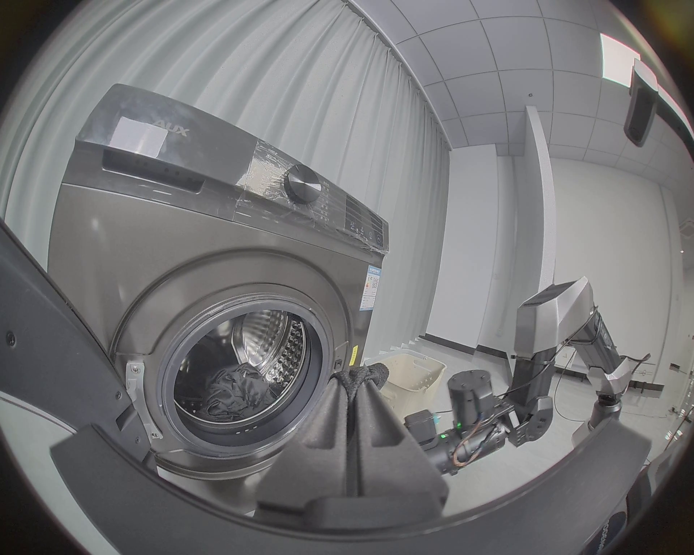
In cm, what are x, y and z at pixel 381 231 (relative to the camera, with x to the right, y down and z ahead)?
(8.7, -11.4, 46.6)

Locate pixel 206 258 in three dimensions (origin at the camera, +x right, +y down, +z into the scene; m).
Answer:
(-0.169, -0.021, 0.192)

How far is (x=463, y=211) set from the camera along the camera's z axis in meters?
2.229

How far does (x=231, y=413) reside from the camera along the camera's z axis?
317 mm

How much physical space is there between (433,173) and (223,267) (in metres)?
2.371

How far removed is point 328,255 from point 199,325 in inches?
9.11

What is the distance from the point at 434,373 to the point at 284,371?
2.418 ft

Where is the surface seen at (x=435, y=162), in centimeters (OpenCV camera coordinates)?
(107.3, -138.4, 193.5)

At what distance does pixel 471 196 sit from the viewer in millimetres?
2166

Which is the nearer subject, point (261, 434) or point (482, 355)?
point (261, 434)

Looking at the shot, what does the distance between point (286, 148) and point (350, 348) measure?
2.883ft

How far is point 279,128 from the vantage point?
684 mm

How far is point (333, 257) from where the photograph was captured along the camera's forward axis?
1.150 feet

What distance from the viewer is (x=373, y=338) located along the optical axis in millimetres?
1494

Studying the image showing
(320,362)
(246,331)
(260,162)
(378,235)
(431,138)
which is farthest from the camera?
(431,138)

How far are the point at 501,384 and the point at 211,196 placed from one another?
6.934 ft

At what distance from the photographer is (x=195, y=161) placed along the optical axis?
0.148m

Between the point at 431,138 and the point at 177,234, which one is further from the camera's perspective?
the point at 431,138

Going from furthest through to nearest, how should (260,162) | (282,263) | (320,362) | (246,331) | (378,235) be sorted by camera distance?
(246,331) → (378,235) → (320,362) → (282,263) → (260,162)

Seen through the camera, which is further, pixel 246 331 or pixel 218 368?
pixel 246 331

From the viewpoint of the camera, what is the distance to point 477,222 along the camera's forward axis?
2112mm

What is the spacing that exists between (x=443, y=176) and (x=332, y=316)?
266.0 cm

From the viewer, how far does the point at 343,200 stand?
1.139 feet
